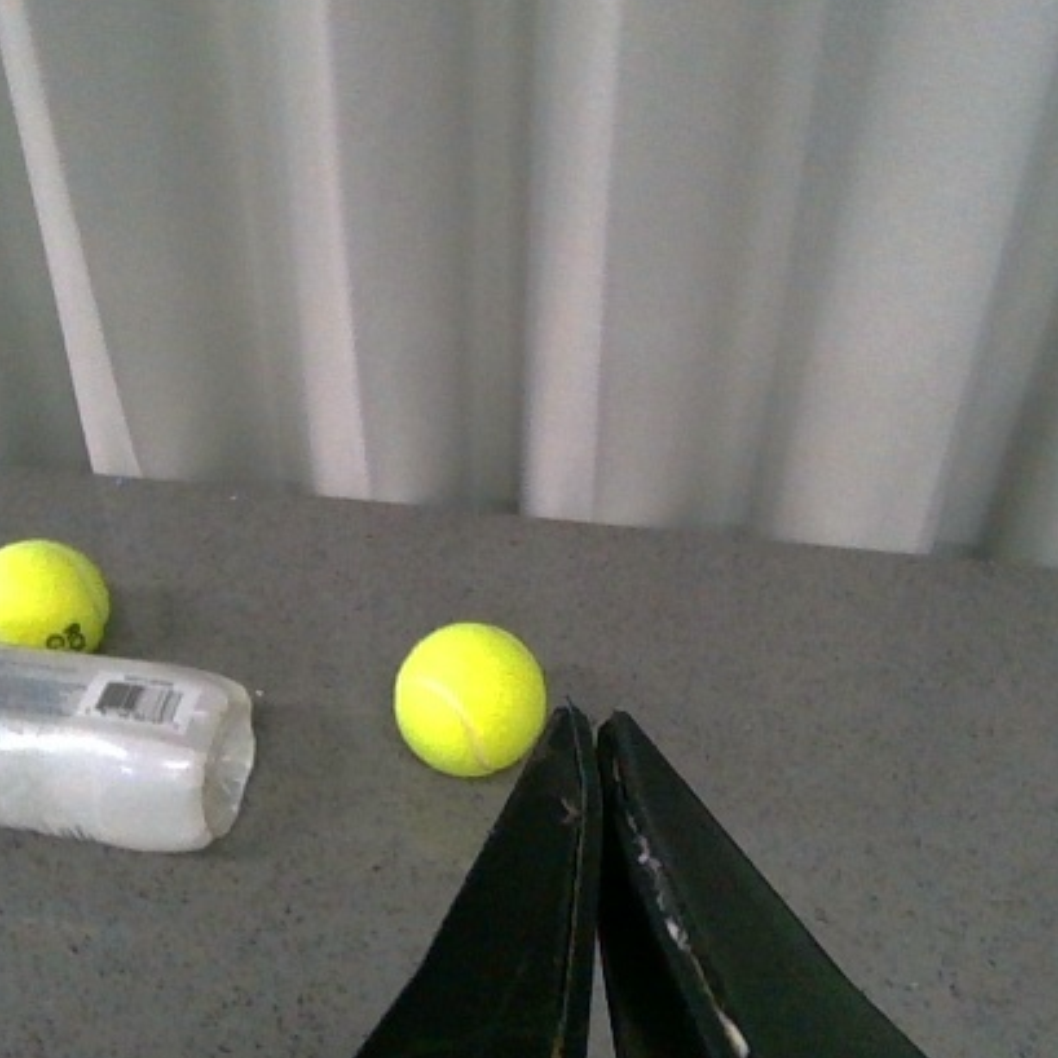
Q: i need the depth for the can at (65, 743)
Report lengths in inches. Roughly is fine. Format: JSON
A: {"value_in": 16}
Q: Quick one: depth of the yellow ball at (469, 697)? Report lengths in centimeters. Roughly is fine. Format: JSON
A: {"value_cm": 45}
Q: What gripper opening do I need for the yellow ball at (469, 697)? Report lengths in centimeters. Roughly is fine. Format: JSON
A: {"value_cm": 7}
